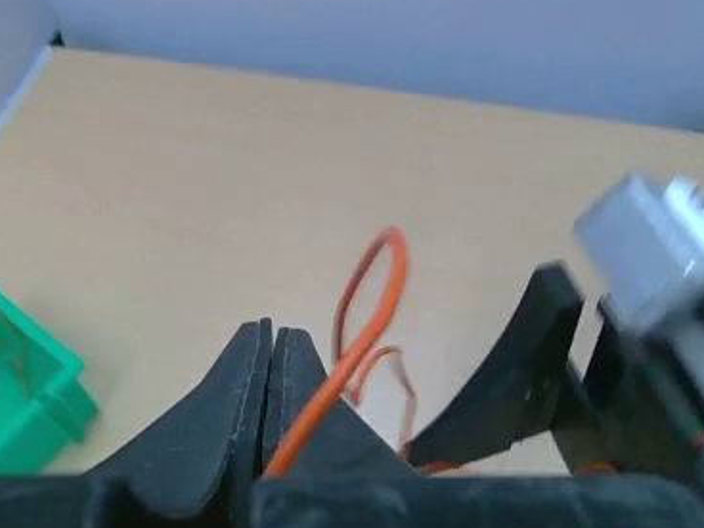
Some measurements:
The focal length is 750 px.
(1) Is the spot at pixel (528, 25) less than 30 centimetres out from the lens? (yes/no)
Solution: no
(2) At what distance from the camera does the spot at pixel (132, 463) appear, in cm?
Solution: 8.0
(3) Range to the spot at pixel (54, 69), in cm?
Solution: 78.5
(4) Give an estimate of the distance between the spot at pixel (132, 463) and the spot at pixel (54, 69). In cm, please.
Solution: 80.0
(5) Check which of the spot at pixel (171, 247) and the spot at pixel (636, 278) is farther from the camera.
Solution: spot at pixel (171, 247)
(6) What's the distance to the spot at pixel (127, 312) from the camera position, in cm?
Solution: 61.3
(7) What is the depth value of the spot at pixel (481, 25), in cm?
Solution: 70.3
